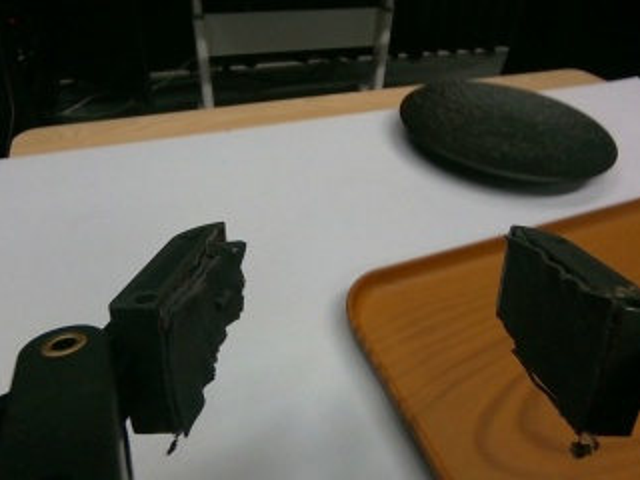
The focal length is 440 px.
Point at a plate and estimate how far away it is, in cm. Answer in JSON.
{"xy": [489, 129], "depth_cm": 45.0}
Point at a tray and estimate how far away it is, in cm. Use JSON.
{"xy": [493, 433], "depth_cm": 21.0}
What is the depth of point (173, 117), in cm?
48.6
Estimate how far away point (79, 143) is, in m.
0.430
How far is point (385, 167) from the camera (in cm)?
39.8
